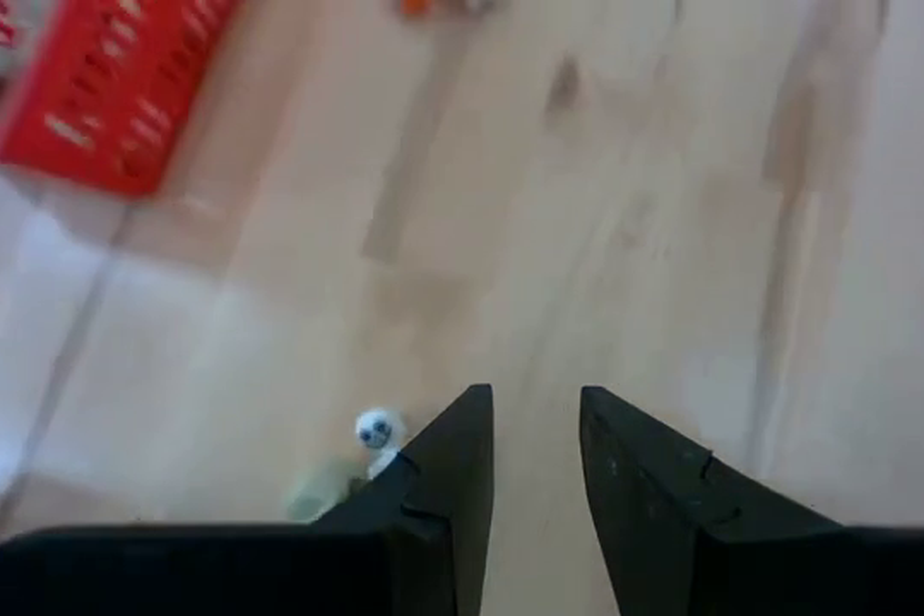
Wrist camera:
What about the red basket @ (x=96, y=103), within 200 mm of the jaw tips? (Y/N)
Y.

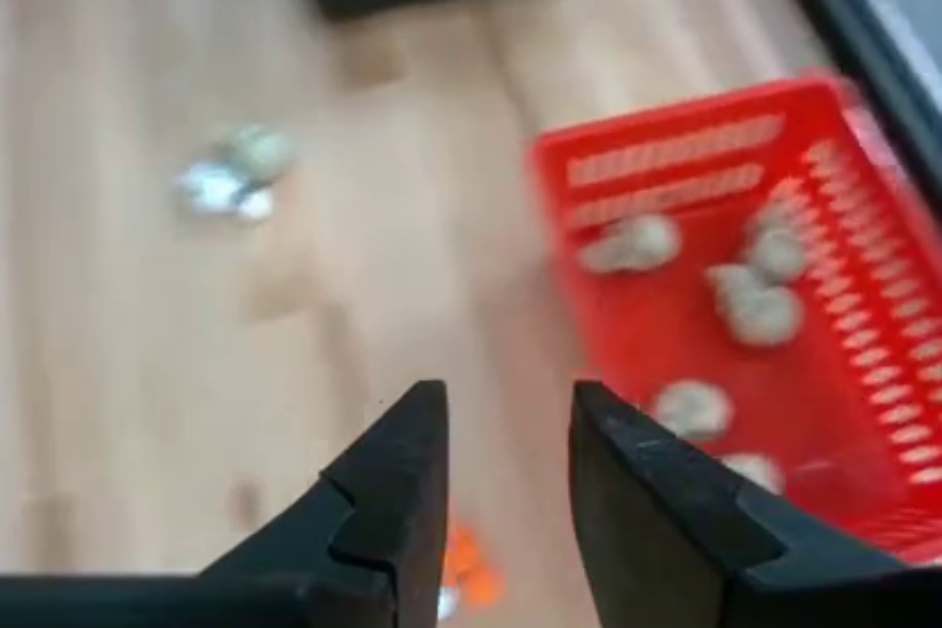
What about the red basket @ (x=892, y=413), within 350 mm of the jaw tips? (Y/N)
Y.

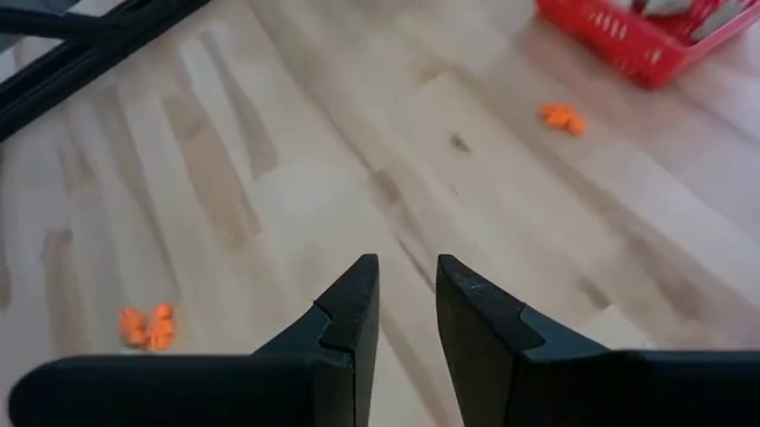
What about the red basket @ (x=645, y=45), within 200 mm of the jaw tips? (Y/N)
N.

